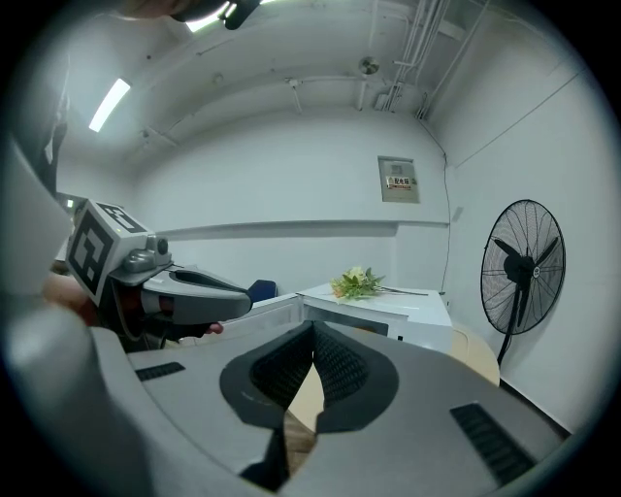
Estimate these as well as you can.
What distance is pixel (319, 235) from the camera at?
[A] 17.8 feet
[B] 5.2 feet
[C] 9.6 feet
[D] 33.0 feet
[B] 5.2 feet
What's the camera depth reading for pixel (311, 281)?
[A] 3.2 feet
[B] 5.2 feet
[B] 5.2 feet
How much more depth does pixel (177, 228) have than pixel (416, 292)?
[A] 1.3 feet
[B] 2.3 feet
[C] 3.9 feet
[C] 3.9 feet
